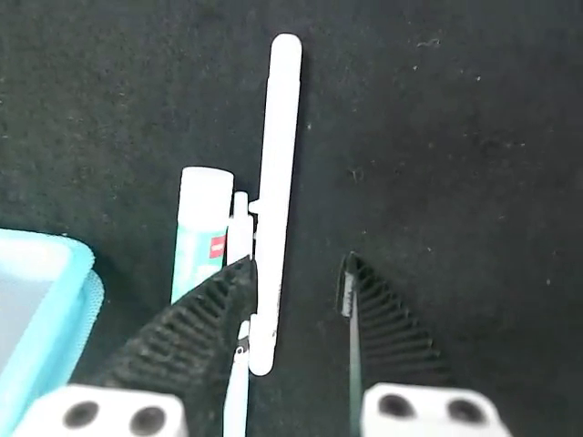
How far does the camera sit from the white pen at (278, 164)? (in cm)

Somewhere near 16.8cm.

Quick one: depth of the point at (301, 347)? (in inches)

About 7.8in from the camera.

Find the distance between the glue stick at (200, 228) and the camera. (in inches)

6.7in or so.

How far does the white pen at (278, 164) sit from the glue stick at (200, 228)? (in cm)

Around 4.1cm, point to point.

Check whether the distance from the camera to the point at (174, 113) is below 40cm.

Yes

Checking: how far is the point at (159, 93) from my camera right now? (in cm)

I'd say 16.7cm.

